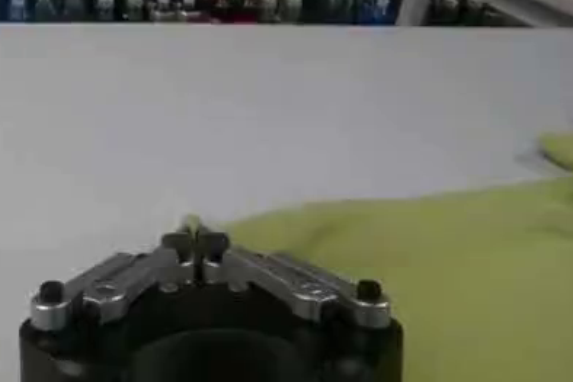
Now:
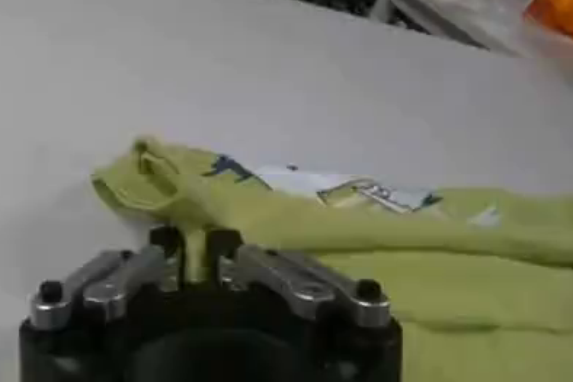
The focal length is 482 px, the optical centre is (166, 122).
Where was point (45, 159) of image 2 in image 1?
out of view
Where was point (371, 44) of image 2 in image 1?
[473, 68]
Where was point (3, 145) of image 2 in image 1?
out of view
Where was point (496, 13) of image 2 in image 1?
out of view
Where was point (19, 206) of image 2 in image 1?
out of view
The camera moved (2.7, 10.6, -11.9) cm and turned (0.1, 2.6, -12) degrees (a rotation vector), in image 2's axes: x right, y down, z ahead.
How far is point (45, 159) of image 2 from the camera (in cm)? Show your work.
In image 1: out of view, so can't triangulate
Depth by eye ≈ 26.3 cm
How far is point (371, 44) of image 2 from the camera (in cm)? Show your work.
In image 1: (473, 68)
Lens distortion: small
With the camera's turn undone = (473, 68) rotated by (-0.1, -2.6, 12) degrees = (447, 131)
Shift in y = 131 - 44 = 87 px
Pixels from centre = 131 - 122 = 9 px
Depth = (focal length × move down - pixels from centre × move ahead) / shift = (482 × 10.6 - 9 × (-11.9)) / 87 = (5109.2 - (-107.1)) / 87 = 5216.3 / 87 = 60.0 cm
